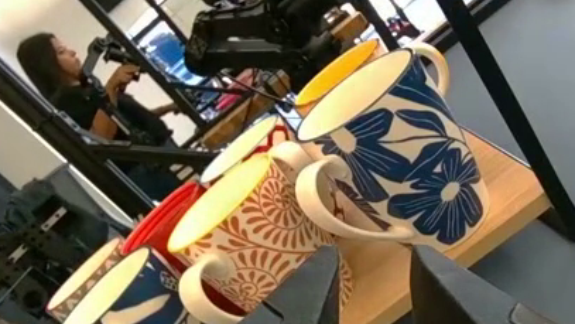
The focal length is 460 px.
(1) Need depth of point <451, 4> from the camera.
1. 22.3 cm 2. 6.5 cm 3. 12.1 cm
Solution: 1.
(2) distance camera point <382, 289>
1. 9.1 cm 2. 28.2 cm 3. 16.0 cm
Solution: 2.
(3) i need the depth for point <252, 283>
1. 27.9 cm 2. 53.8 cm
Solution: 1.
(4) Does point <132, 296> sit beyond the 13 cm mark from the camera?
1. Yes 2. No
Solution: 1.
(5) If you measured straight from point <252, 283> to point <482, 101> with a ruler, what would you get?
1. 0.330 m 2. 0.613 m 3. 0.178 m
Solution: 1.
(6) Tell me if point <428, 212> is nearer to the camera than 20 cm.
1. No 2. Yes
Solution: 1.
